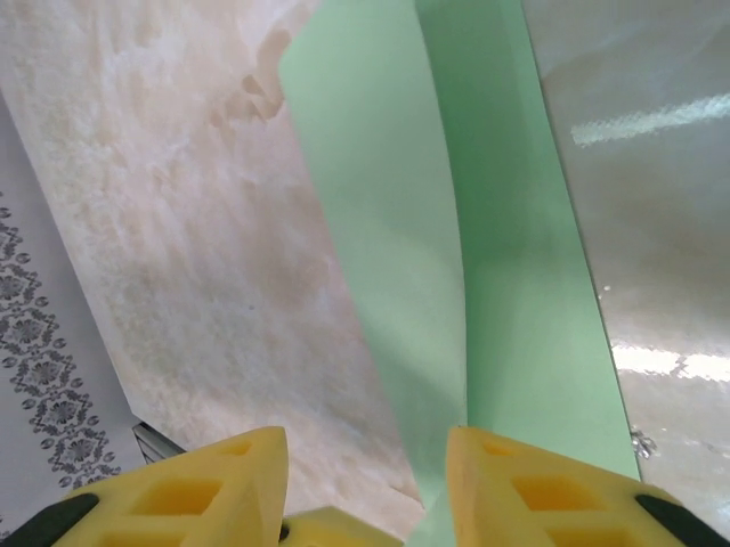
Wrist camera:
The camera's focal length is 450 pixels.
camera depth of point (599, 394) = 12.5 centimeters.
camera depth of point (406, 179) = 14.7 centimeters.
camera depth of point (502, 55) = 11.3 centimeters.
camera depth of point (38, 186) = 56.0 centimeters.
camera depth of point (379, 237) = 16.5 centimeters.
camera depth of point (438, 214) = 14.3 centimeters.
